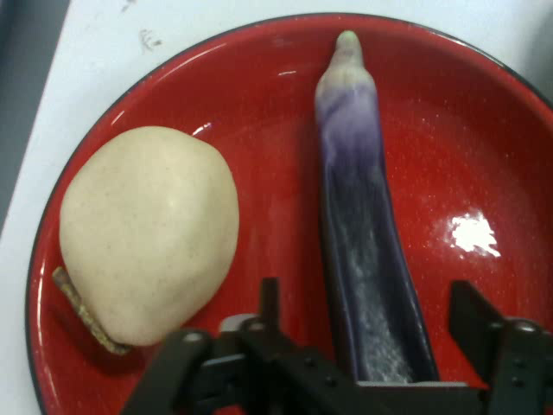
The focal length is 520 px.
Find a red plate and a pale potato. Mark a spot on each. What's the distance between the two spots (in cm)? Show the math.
Red plate: pixel (485, 130), depth: about 23.7 cm
Pale potato: pixel (148, 232), depth: about 19.1 cm
Offset across the image: about 14.7 cm
Depth offset = 23.7 - 19.1 = 4.6 cm
Distance = sqrt(offset across the image^2 + depth offset^2) = sqrt(14.7^2 + 4.6^2) = 15.4 cm
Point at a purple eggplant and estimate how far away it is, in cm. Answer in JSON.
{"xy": [368, 252], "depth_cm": 20.8}
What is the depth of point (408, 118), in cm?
25.3
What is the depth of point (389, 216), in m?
0.215
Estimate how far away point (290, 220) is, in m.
0.253
